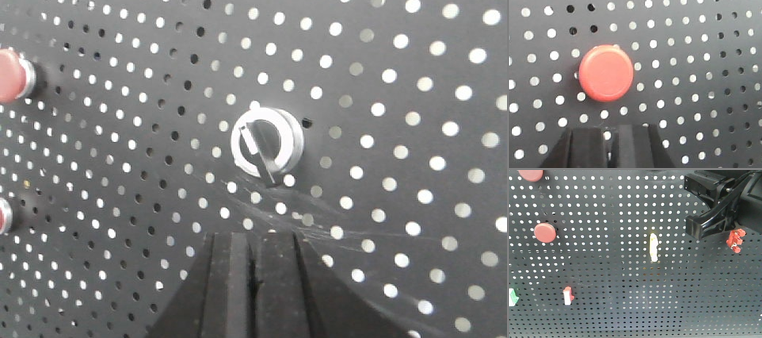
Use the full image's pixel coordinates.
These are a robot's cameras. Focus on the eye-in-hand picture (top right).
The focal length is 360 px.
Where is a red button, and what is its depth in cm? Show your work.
Location: (605, 72)
Endpoints: (606, 45), (606, 101)
Size in pixels = 101 - 45 = 56 px
True size ≈ 3.9 cm
Depth = focal length × true size / size in pixels = 360 × 3.9 / 56 = 25.1 cm
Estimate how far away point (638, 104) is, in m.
0.275
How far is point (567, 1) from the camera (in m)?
0.254
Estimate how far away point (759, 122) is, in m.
0.320
